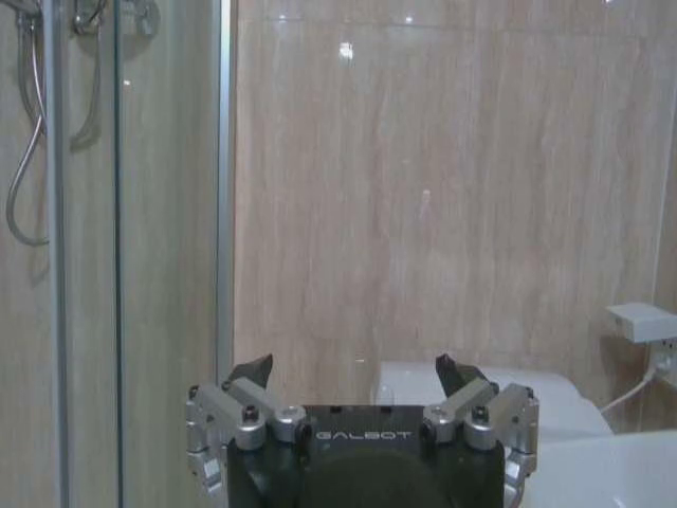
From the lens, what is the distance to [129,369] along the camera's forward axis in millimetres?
560

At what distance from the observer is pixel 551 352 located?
2.851 ft

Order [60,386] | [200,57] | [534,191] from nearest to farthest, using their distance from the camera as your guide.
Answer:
[60,386] → [200,57] → [534,191]

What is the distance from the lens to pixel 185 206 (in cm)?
73.2

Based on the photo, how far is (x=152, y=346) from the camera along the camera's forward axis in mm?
638

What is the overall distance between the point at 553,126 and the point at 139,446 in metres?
1.019

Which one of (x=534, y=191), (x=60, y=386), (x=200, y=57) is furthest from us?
(x=534, y=191)

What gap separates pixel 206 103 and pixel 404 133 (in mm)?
475

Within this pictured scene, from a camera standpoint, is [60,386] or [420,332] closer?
[60,386]

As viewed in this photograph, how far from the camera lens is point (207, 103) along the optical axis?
0.805 m

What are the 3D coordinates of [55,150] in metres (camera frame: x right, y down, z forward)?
(-0.353, -0.101, 0.417)

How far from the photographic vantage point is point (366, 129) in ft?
2.774

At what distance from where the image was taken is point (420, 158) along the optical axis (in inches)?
33.25

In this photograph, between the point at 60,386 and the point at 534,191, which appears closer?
the point at 60,386

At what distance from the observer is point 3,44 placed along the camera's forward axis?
0.828 metres

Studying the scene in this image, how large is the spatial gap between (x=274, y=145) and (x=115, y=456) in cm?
58.6

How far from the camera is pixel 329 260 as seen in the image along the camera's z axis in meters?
0.876

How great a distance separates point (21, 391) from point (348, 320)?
2.797 feet

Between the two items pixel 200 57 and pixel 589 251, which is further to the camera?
pixel 589 251

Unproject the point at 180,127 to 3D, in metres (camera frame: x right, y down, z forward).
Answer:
(-0.332, -0.203, 0.695)

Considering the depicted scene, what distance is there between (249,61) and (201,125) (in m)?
0.185

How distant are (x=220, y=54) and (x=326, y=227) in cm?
40.2

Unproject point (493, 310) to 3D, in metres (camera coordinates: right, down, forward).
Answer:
(0.382, 0.096, 0.869)
